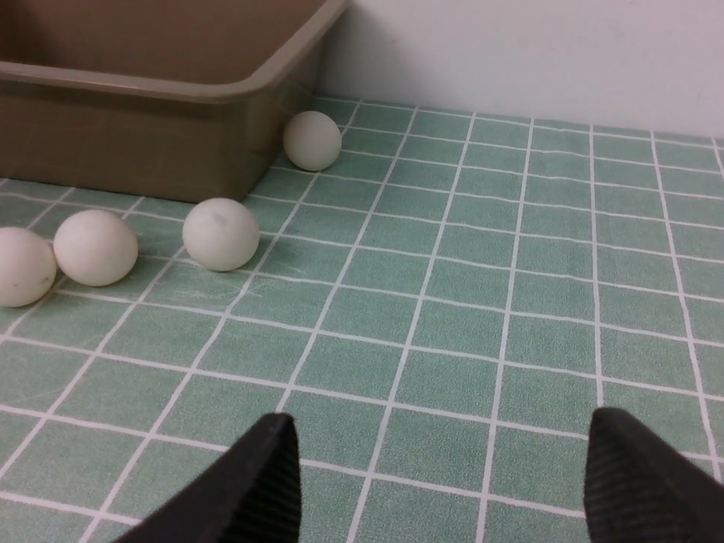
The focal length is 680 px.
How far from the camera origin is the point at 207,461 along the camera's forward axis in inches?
10.99

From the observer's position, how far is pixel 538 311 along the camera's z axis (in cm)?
35.3

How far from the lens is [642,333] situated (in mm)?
337

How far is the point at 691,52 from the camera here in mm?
492

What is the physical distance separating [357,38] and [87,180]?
0.236 metres

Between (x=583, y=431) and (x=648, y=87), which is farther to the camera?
(x=648, y=87)

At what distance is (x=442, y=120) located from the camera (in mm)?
540

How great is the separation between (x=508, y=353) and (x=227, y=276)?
6.18 inches

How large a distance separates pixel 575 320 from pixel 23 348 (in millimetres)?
268

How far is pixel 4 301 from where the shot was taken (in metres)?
0.349

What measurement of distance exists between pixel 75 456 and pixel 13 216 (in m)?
0.199

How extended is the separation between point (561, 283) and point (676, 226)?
0.345ft

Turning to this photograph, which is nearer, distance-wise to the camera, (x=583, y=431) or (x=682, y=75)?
(x=583, y=431)

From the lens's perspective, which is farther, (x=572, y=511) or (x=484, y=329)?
(x=484, y=329)

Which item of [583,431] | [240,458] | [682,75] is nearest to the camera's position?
[240,458]

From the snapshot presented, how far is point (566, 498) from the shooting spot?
0.261 metres

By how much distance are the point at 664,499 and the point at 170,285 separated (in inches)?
12.63

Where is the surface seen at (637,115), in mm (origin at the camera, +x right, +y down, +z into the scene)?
(217, -124, 528)

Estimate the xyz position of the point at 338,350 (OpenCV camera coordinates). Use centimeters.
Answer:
(-1.1, 3.8, 33.0)

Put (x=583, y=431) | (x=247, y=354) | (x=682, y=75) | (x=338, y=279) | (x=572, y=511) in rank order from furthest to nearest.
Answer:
1. (x=682, y=75)
2. (x=338, y=279)
3. (x=247, y=354)
4. (x=583, y=431)
5. (x=572, y=511)

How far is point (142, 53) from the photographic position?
1.980 feet

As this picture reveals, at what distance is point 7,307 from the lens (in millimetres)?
359

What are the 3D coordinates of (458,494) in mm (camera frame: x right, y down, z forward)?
(38, 87, 264)
